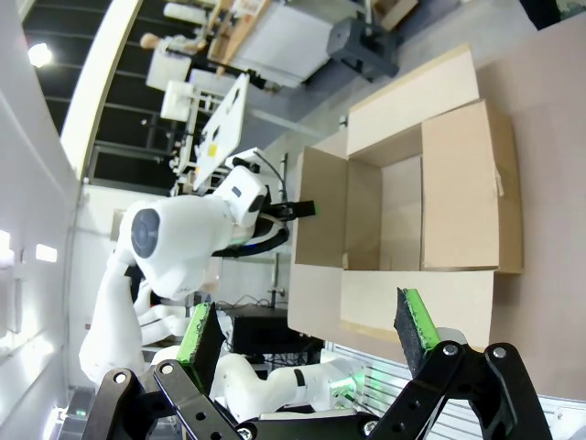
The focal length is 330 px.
Checking: how far is the surface at column 153, row 91 from my camera right now? 4.93 m or so.
Checking: how far is the surface at column 335, row 212 from my camera right now? 0.70 m or so.
Checking: how far is the surface at column 388, row 170 from my camera right now? 0.74 m or so.
Checking: how far is the surface at column 296, row 137 from my camera right now? 3.08 m or so.
Checking: how far is the surface at column 236, row 350 from my camera right now? 1.84 m or so.
Checking: how far is the surface at column 332, row 346 from my camera right now? 1.03 m or so.
how far away is the surface at column 67, row 316 from the camera in this shot The surface at column 67, row 316 sits about 4.34 m away.
